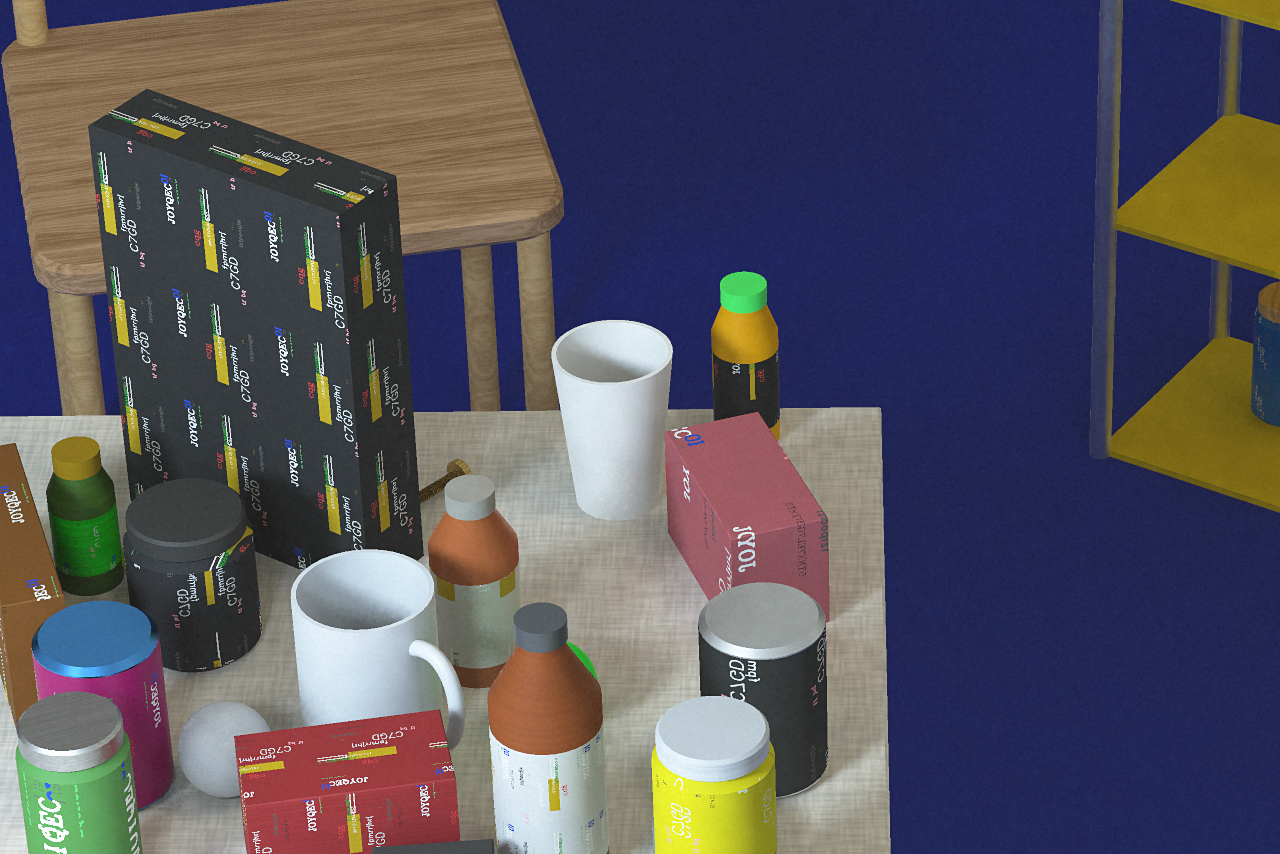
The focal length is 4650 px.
Question: What is the depth value of the can at [772, 671]? Measure in metres. Leave out the unit.
Answer: 2.67

Question: The ball at [216, 746] — depth? Measure in metres. Leave out the unit.
Answer: 2.71

Question: Quick one: the mug at [371, 641] or the surface at [417, 352], which is farther out from the camera?
Answer: surface at [417, 352]

Question: Give me the direct distance from the can at [772, 671] to the surface at [1269, 262]. Measure in metres. Leave out the unit.
Answer: 1.54

Question: Could you estimate how far the box at [348, 786] is from the camera? Measure in metres. Leave out the unit.
Answer: 2.62

